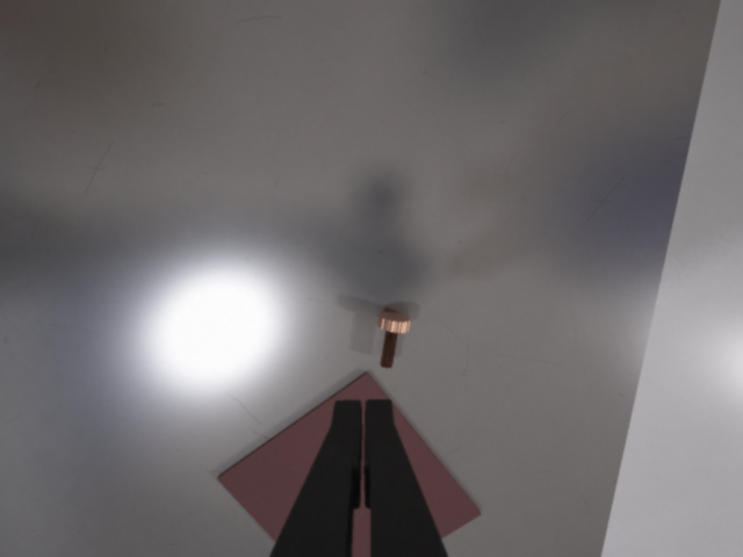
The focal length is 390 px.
the move, not forward, that aims the claw at the bolt at pixel (391, 327)? Use a full sentence.

The planar move that aligns the end effector with the bolt at pixel (391, 327) is 0.011 metres right and 0.002 metres up.

From the tips of the fingers, how far forward along the approach axis is the point at (23, 67)? Use a full sentence.

The gripper's remaining advance to be level with the point at (23, 67) is 0.085 metres.

State the up/down offset of the point at (249, 456) from the gripper's pointing line in the gripper frame. Use a full sentence.

The up/down move of the end effector in its own frame that lines it up with the point at (249, 456) is 0.069 metres down.

